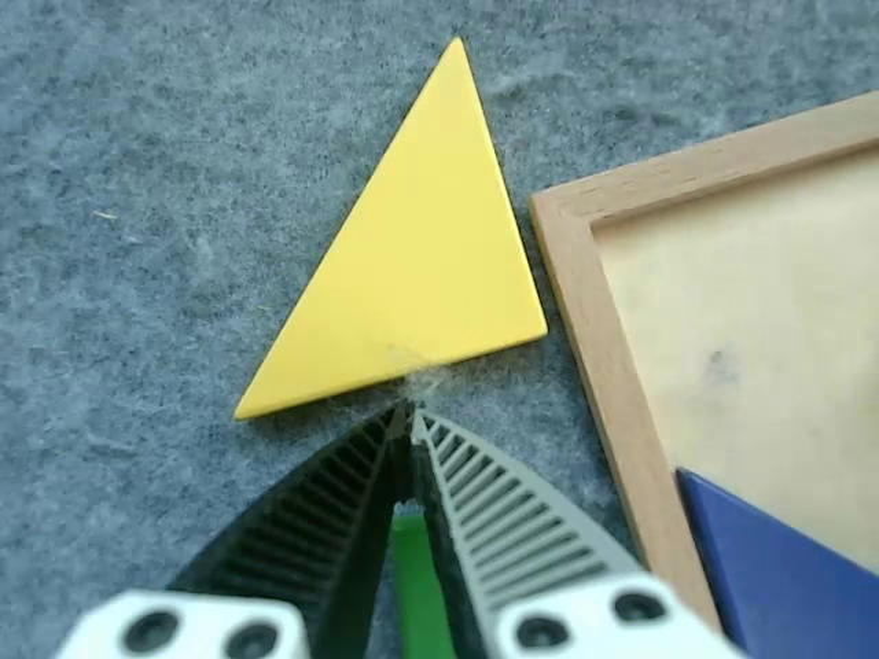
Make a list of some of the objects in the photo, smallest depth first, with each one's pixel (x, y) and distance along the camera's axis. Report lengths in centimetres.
blue triangle: [779, 593]; 11.9 cm
green block: [425, 630]; 12.3 cm
yellow triangle: [427, 267]; 13.0 cm
wooden tray: [718, 299]; 13.2 cm

